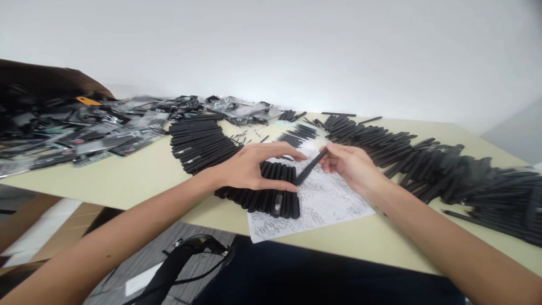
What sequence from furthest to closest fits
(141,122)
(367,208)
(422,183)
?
1. (141,122)
2. (422,183)
3. (367,208)

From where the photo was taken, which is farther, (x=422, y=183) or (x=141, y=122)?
(x=141, y=122)

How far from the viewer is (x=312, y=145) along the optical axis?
0.398 m

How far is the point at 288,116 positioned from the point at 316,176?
355 mm

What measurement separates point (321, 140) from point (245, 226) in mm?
341

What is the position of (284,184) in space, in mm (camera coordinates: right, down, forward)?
(20, 61, 200)

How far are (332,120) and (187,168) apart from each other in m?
0.509

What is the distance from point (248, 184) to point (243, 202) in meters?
0.060

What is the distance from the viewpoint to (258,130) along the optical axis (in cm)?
46.9

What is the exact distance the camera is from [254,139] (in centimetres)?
42.4

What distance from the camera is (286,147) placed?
212 millimetres

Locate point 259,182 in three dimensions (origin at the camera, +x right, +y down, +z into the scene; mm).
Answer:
(-16, 57, 201)

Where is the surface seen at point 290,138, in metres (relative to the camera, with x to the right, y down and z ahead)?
(0.062, -0.057, 0.430)

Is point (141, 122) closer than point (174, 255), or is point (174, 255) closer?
point (174, 255)

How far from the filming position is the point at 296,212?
9.01 inches

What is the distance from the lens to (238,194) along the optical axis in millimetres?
249

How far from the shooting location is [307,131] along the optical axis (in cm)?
46.2

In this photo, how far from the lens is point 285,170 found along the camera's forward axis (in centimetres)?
30.5

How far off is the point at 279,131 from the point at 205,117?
0.976 ft

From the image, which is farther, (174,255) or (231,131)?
(231,131)

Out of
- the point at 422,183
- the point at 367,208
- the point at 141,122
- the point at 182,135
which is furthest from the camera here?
the point at 141,122

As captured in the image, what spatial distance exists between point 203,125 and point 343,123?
1.565 ft

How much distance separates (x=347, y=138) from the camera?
0.408 meters
